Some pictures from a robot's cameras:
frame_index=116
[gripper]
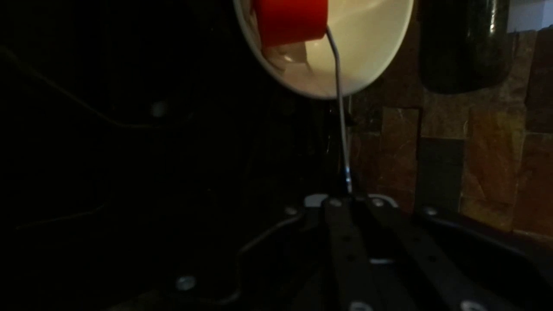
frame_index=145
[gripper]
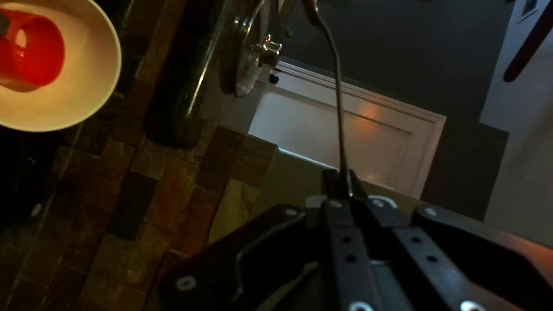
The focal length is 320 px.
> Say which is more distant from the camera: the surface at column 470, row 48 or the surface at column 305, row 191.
the surface at column 470, row 48
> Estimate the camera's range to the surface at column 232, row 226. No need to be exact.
18 inches
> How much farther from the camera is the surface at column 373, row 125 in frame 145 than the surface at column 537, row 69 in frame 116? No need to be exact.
72 inches
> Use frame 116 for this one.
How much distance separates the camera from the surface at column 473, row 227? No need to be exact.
4 inches
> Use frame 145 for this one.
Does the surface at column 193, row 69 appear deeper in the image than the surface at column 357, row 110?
no
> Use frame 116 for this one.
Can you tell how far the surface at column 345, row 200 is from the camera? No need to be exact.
5 inches
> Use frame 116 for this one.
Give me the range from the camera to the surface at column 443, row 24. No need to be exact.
13 inches
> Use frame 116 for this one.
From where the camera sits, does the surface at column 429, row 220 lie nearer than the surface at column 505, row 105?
yes
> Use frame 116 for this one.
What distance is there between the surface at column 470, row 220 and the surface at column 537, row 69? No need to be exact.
11 inches
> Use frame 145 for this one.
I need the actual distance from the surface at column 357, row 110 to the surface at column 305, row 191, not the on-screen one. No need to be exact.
70 inches
